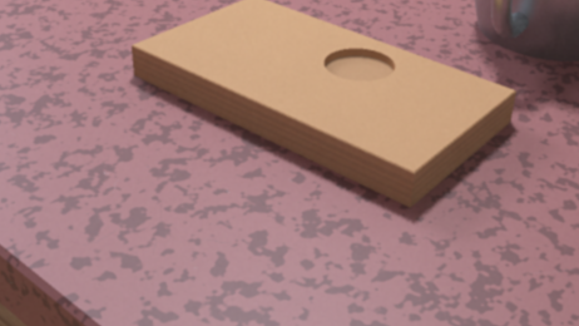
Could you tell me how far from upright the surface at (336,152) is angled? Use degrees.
0
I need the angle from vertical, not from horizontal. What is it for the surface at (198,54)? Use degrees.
90
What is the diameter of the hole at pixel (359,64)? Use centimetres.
3.3
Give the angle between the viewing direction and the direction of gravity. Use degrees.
56
